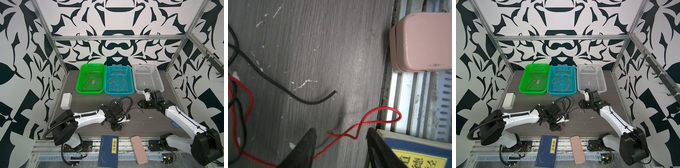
* **the blue book near 421,153 camera depth:** 13.5cm
* **greater camera distance (pixel 382,99, pixel 282,153):** pixel 382,99
* **depth of the pink case near 432,42:** 12.2cm
* **camera-to-pixel 434,25 distance:** 12.2cm
* **lens-to-pixel 249,9 distance:** 10.8cm
* **the blue book near 421,153 ↔ the pink case near 432,42 distance:** 14.4cm
